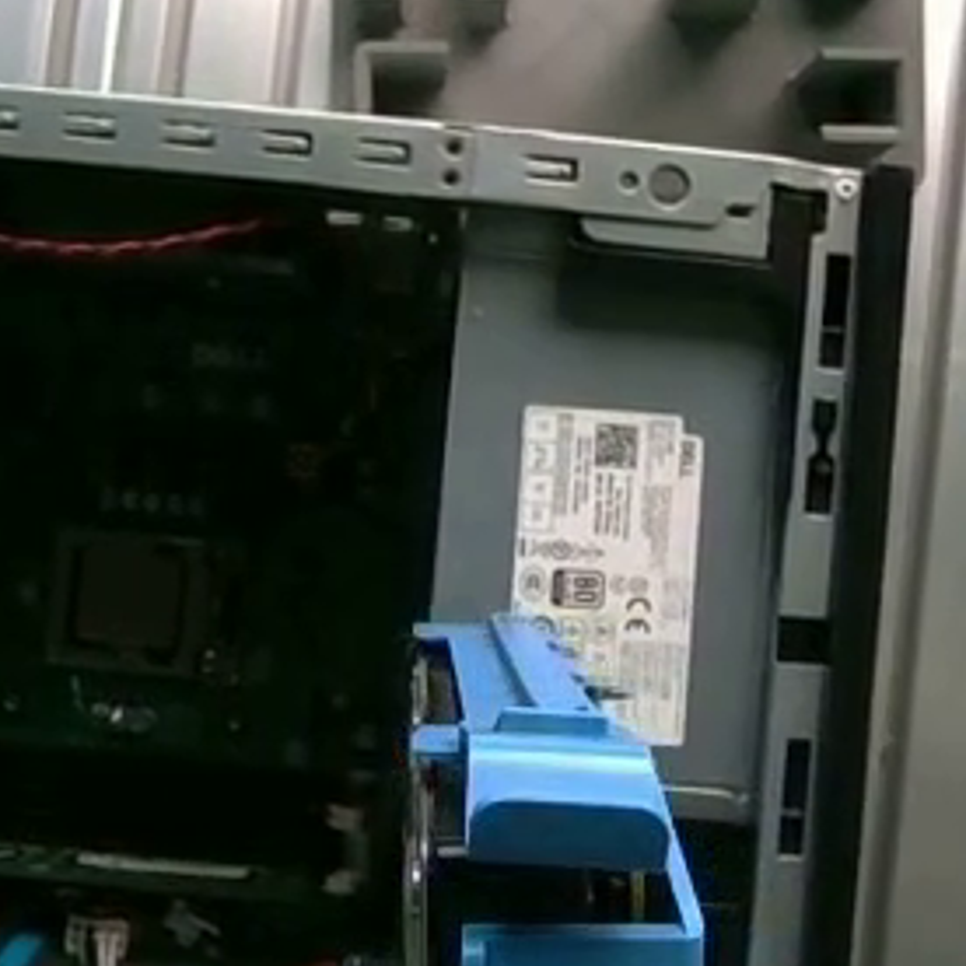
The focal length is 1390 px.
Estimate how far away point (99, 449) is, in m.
0.459
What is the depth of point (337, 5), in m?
0.481
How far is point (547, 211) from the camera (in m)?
0.315
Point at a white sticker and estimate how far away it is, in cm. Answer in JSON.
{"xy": [607, 481], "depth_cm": 32.5}
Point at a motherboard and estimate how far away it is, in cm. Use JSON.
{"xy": [47, 568], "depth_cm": 45.8}
